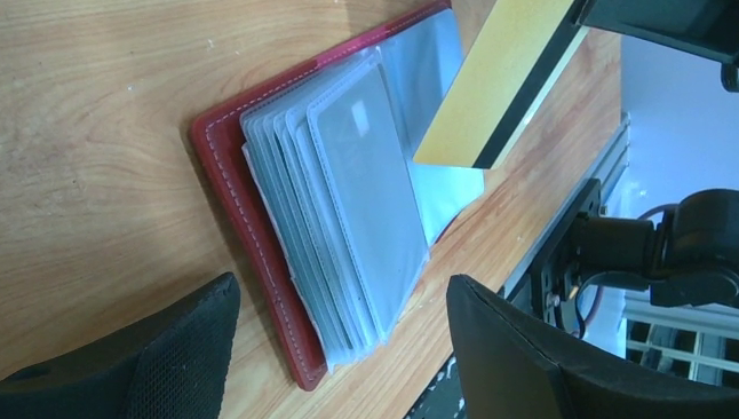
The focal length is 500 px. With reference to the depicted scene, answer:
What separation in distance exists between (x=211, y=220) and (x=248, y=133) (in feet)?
0.091

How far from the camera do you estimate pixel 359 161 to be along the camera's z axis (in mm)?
167

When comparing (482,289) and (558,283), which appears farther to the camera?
(558,283)

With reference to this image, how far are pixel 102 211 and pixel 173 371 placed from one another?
0.150 feet

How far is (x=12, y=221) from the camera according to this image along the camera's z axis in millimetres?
100

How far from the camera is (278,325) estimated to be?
16.1cm

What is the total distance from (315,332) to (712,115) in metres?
0.668

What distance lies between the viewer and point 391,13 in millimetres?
211

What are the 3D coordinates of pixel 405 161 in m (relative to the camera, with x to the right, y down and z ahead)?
(0.014, -0.019, 0.199)

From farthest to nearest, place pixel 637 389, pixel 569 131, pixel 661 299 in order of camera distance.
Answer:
pixel 569 131 → pixel 661 299 → pixel 637 389

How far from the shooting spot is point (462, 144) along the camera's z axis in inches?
8.11

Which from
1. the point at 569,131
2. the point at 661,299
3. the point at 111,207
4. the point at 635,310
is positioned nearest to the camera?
the point at 111,207

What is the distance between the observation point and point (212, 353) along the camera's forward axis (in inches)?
4.90

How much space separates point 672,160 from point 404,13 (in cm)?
61.4

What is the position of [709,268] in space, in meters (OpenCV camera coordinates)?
(0.247, 0.043, 0.369)

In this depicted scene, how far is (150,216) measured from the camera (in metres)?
0.127

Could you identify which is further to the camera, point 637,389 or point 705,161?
point 705,161

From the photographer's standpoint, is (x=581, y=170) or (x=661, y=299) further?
(x=581, y=170)

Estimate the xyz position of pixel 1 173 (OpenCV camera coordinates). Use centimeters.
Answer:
(-7.7, -0.8, 9.8)

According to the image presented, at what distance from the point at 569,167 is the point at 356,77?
0.345 metres

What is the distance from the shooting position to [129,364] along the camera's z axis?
0.257 ft

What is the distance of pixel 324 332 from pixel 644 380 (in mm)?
110

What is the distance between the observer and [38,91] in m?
0.103
